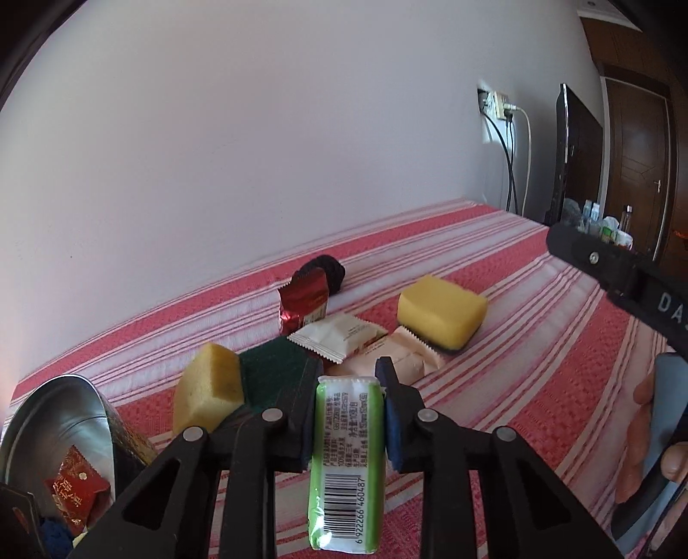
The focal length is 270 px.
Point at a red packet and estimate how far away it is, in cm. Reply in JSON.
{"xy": [304, 296], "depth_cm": 20.5}
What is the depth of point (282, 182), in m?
0.368
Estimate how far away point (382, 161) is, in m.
0.434
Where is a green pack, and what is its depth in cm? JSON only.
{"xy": [347, 468], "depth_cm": 7.3}
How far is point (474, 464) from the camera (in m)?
0.060
